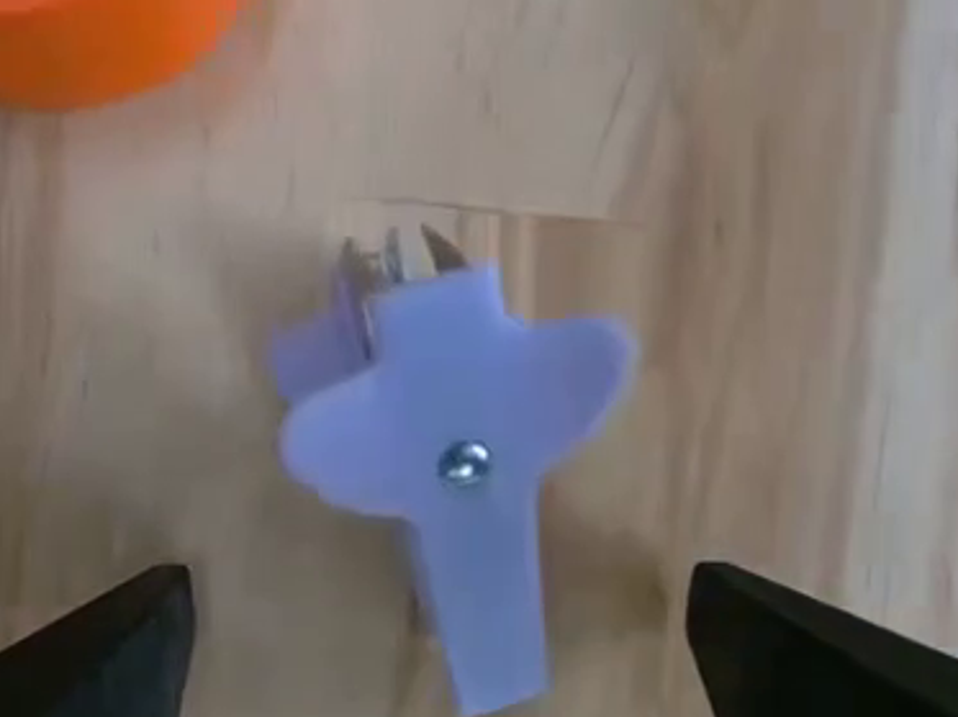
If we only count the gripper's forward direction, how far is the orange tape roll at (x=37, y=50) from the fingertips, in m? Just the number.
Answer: 0.009
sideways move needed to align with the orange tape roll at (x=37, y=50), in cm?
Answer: 4.9 left
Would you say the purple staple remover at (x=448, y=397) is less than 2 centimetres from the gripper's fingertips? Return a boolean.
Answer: false
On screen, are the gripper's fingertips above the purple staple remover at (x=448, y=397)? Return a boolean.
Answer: false
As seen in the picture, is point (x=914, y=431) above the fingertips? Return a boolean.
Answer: true
